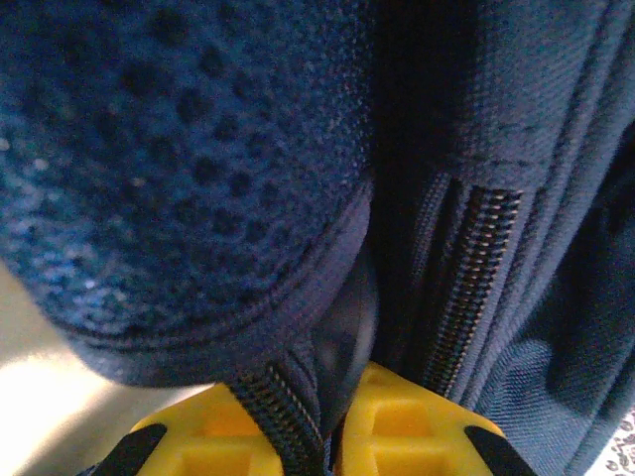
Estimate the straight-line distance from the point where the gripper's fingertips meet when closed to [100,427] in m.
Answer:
0.062

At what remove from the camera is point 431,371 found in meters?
0.076

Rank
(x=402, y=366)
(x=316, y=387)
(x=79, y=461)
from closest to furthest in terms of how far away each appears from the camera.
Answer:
1. (x=316, y=387)
2. (x=402, y=366)
3. (x=79, y=461)

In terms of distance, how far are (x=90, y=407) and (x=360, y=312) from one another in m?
0.082

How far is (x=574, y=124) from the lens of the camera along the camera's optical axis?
52 millimetres

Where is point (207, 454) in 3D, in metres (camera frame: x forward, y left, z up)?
(0.059, 0.016, -0.033)

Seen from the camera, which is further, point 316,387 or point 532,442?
point 532,442

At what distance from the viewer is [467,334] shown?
70 millimetres

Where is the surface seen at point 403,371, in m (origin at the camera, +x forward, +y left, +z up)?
(0.081, -0.019, -0.027)

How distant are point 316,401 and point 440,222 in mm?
34

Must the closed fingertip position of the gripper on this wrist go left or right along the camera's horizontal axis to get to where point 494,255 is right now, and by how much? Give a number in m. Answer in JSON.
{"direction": "right", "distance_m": 0.028}

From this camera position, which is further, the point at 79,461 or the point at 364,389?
the point at 79,461

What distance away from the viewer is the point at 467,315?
68mm

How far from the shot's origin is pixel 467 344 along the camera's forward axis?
2.80 inches

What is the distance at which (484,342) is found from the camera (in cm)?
7.1

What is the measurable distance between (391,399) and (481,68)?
2.21 inches

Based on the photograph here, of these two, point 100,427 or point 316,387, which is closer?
point 316,387

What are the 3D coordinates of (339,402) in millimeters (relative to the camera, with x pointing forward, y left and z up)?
(64, -5, -26)

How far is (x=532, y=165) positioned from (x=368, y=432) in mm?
47

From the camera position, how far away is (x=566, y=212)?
0.207ft

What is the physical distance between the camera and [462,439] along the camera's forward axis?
0.197 ft

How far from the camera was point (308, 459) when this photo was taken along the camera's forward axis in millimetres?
61

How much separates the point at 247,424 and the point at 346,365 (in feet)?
0.068

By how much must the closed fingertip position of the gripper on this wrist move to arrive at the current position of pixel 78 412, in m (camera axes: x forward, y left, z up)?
(0.005, 0.060, -0.009)

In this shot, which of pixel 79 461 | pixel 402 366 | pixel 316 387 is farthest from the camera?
pixel 79 461

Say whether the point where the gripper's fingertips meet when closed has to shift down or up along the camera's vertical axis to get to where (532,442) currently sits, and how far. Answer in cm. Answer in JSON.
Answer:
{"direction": "down", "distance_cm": 2.1}
